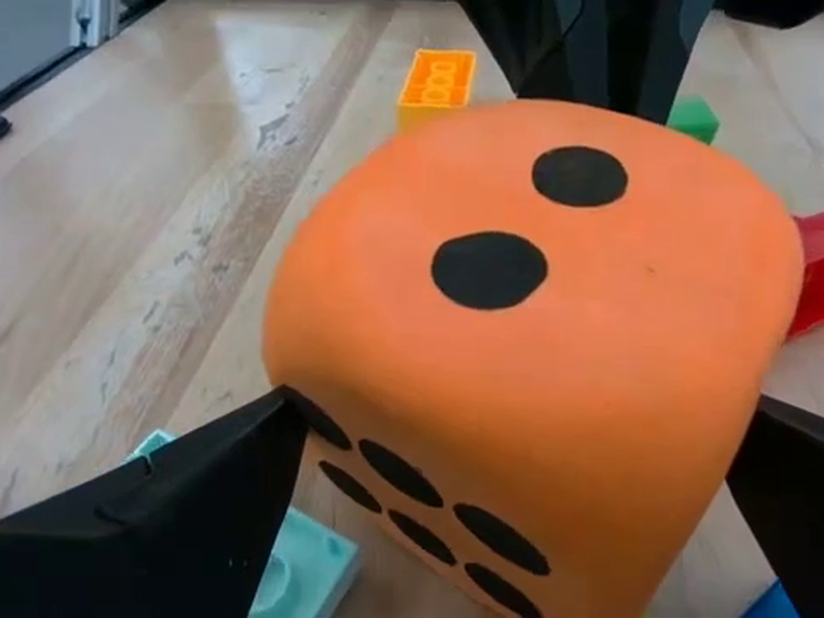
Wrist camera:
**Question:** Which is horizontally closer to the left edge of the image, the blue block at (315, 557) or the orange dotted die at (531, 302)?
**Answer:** the blue block

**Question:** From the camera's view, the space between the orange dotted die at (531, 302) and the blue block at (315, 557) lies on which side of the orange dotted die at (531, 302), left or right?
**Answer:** left

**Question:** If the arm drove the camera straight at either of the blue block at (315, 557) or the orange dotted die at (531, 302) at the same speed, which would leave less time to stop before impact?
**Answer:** the orange dotted die

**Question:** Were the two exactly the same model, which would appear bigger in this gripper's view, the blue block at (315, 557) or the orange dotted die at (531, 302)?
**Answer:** the orange dotted die

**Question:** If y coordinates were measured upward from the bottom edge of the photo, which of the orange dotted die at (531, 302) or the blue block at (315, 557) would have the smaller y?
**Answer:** the blue block

